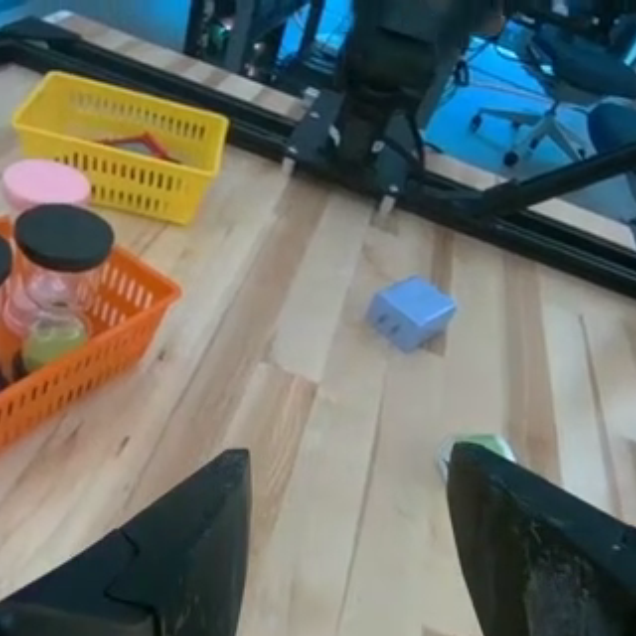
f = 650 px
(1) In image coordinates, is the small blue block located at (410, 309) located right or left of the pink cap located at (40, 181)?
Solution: Right
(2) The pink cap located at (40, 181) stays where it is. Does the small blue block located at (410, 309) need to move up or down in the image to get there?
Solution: Up
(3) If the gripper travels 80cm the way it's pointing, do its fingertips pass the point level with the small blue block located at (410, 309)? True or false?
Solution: True
